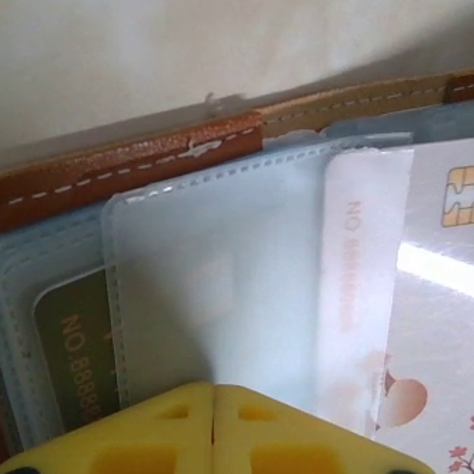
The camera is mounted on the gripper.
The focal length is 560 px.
Operator: From the camera's view, does putting your hand on the left side of the translucent grey-blue plastic sleeve at (218, 276) and pushing move the translucent grey-blue plastic sleeve at (218, 276) toward the dark olive card at (66, 348)?
A) yes B) no
Robot: B) no
Operator: To shift a zoomed-in viewing window from the translucent grey-blue plastic sleeve at (218, 276) over to the dark olive card at (66, 348), would the window move right or left?
A) left B) right
Robot: A) left
